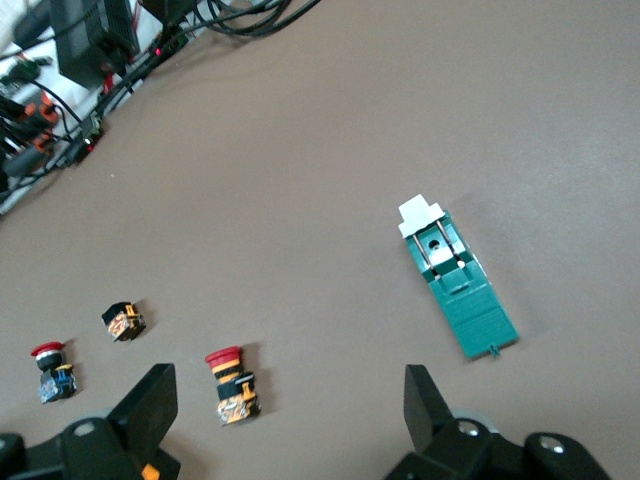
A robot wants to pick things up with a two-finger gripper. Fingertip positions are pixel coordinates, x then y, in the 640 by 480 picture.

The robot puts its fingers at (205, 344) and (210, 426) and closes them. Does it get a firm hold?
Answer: No

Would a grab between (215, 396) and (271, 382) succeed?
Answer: Yes

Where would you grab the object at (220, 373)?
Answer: [[238, 340], [244, 426]]

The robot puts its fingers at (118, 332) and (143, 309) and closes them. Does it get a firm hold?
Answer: Yes

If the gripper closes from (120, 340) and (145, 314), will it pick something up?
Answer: Yes

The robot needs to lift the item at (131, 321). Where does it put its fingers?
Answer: [[128, 298], [142, 336]]

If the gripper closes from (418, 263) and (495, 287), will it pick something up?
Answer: No

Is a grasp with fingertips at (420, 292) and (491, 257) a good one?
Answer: Yes

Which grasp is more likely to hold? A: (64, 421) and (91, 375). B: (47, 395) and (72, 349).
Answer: B

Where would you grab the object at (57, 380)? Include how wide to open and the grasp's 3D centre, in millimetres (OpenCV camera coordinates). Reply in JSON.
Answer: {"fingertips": [[58, 404], [59, 339]], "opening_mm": 90, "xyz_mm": [-381, 183, 554]}

